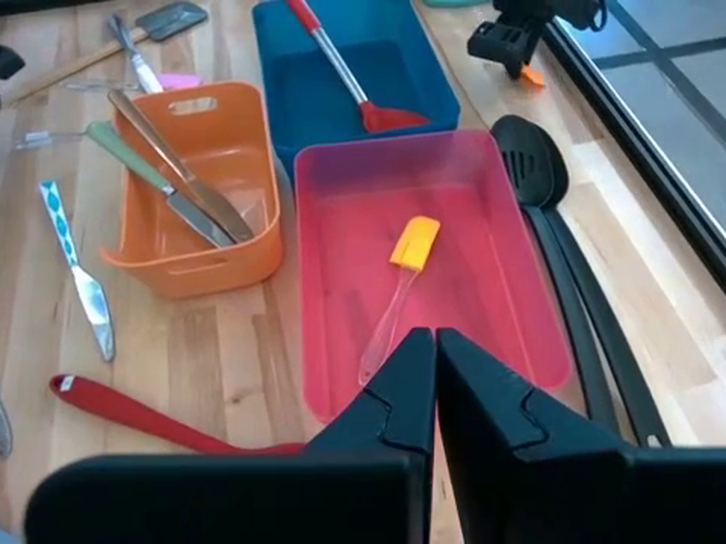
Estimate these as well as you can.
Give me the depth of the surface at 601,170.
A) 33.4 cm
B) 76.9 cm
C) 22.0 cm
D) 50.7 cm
D) 50.7 cm
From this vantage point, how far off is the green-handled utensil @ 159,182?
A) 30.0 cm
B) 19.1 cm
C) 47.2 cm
C) 47.2 cm
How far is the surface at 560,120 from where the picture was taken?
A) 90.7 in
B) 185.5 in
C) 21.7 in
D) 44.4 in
C) 21.7 in
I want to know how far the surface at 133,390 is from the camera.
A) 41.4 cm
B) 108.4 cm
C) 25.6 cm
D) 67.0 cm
A) 41.4 cm
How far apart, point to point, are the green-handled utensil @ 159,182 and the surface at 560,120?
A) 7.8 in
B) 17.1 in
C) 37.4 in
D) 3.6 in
B) 17.1 in
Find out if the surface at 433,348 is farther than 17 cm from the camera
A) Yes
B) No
B) No
